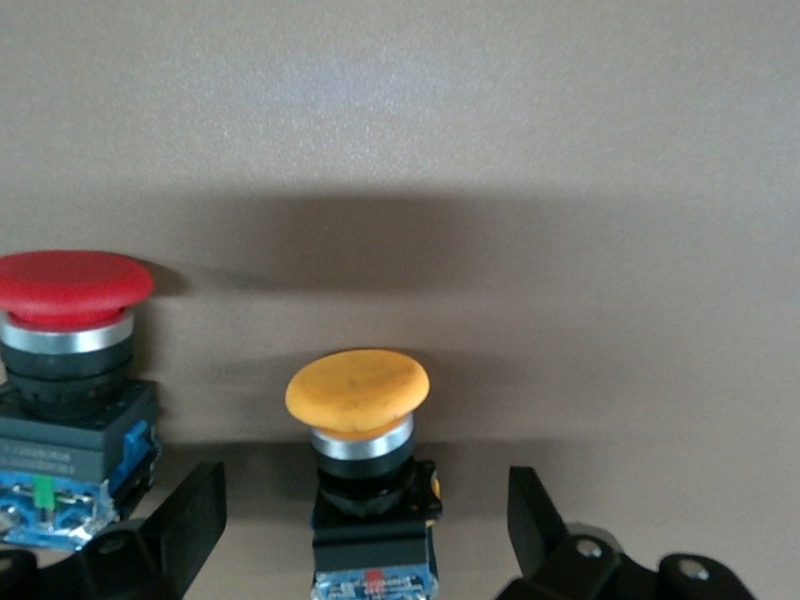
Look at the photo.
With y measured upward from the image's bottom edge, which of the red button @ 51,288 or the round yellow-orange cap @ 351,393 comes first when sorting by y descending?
the red button
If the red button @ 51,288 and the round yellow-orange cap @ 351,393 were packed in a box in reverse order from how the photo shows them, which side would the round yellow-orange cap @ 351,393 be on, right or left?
left
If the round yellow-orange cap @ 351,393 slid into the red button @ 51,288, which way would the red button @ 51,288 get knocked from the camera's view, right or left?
left
